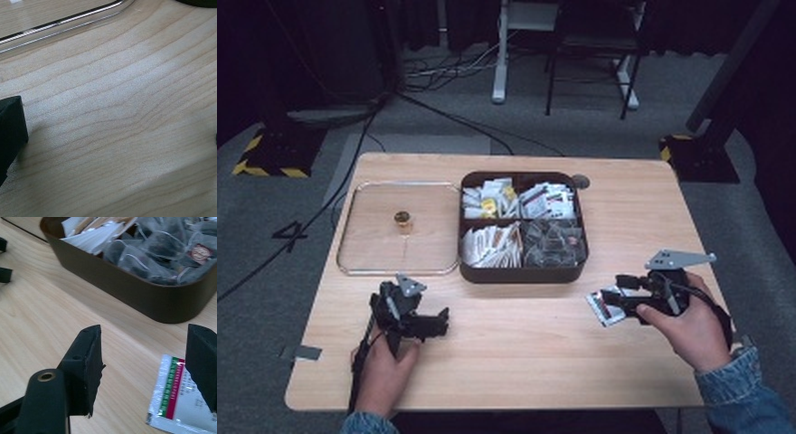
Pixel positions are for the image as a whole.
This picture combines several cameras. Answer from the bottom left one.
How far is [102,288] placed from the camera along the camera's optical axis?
26.9 cm

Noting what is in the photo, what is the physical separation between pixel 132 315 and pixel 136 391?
92 millimetres

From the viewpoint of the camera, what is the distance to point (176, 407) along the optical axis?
6.79 inches

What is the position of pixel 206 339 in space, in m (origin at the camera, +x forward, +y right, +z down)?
(0.078, 0.041, 0.006)

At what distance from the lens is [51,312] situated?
276mm

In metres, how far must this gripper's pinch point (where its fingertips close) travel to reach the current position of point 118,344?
0.114

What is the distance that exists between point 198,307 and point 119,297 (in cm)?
9.6

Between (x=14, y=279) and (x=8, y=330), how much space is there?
0.102 metres

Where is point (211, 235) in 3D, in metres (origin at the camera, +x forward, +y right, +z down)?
(0.207, 0.115, -0.100)

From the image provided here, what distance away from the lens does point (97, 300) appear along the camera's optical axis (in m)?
0.267

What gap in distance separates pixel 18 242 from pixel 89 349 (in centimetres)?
39.7

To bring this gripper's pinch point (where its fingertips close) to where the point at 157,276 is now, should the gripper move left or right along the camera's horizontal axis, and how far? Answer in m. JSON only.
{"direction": "right", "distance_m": 0.028}

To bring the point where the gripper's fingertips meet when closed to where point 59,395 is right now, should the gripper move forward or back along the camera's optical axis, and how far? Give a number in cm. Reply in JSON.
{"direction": "back", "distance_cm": 5.1}

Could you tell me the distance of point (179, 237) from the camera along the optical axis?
21.0 cm

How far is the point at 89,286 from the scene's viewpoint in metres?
0.285

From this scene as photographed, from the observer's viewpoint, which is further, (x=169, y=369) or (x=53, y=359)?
(x=53, y=359)

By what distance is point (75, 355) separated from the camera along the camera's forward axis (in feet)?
0.246

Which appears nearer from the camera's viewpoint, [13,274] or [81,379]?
[81,379]

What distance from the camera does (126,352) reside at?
21.6cm

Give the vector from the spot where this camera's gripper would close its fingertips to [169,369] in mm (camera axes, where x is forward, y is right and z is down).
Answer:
(82, 42, 38)

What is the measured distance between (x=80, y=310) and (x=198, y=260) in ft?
0.505

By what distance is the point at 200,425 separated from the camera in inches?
6.31

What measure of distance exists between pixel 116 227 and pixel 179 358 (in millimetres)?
181

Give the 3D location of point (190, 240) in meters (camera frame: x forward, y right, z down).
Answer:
(0.212, 0.092, -0.095)

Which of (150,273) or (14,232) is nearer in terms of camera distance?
(150,273)

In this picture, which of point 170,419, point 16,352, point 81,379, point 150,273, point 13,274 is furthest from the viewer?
point 13,274

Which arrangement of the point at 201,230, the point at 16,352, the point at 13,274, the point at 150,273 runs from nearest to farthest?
the point at 150,273 → the point at 201,230 → the point at 16,352 → the point at 13,274
